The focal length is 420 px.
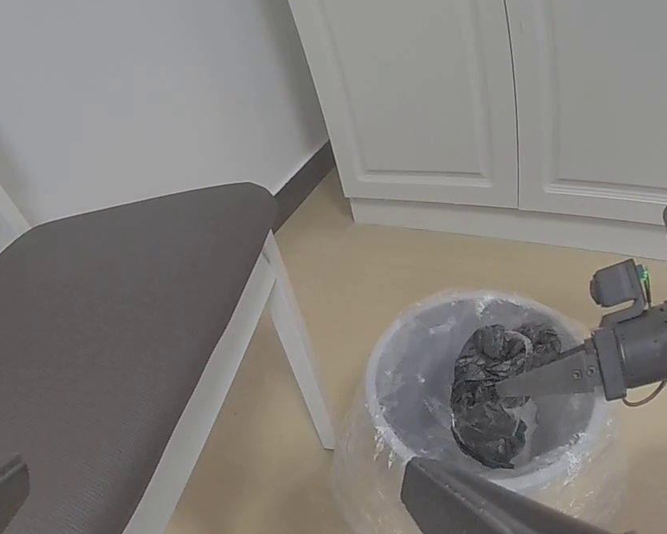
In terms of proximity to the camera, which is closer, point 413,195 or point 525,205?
point 525,205

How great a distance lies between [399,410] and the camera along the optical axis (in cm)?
46.3

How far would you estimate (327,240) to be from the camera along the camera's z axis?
106.2cm

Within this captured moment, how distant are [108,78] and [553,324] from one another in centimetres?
77.9

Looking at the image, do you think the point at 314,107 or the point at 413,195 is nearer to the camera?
the point at 413,195

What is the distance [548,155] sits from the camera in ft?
2.439

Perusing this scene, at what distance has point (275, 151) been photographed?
43.95 inches

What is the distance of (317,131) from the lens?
130.3 centimetres

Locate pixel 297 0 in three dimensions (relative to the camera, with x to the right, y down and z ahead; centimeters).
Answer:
(-4.4, -52.2, 73.5)

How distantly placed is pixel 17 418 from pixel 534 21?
81.8 centimetres

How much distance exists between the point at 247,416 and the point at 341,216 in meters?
0.621

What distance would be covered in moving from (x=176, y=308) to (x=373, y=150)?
743 millimetres

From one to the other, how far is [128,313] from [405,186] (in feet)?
2.536

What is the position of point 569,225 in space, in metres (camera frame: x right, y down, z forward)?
(0.479, -0.079, 0.818)

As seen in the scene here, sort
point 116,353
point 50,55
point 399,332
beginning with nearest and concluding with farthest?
point 116,353, point 399,332, point 50,55

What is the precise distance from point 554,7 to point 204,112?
0.706m

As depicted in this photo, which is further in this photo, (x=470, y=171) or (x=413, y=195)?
(x=413, y=195)

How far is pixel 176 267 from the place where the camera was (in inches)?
11.27

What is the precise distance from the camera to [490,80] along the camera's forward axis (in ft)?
2.310

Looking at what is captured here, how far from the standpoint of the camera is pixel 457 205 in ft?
3.016

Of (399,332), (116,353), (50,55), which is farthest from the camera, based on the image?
(50,55)

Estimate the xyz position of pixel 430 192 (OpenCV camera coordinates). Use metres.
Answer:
(0.214, -0.160, 0.915)

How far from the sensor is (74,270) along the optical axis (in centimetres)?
31.7
